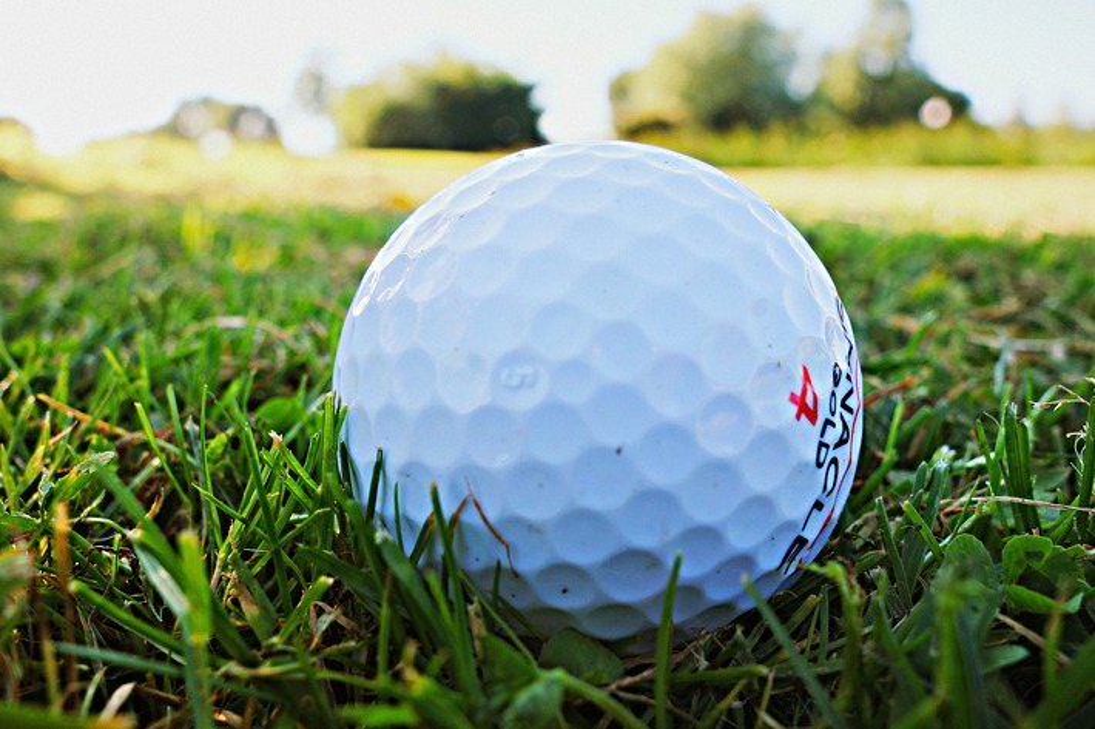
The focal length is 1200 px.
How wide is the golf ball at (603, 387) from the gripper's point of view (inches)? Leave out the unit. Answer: 1.7
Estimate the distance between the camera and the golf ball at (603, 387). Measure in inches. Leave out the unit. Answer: 3.8
